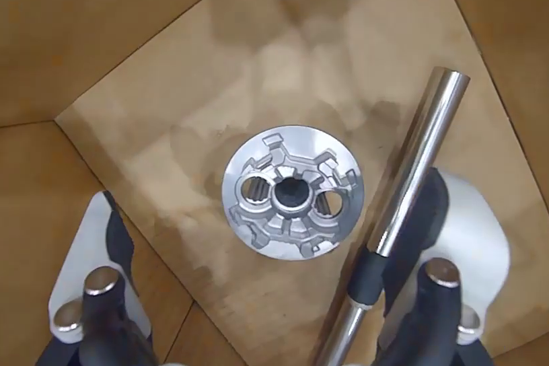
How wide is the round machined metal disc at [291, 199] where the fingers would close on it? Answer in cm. 5.9 cm
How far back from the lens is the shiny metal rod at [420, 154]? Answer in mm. 175 mm
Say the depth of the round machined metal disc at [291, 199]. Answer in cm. 13.8 cm
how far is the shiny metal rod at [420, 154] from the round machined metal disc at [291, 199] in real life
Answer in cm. 8.2 cm
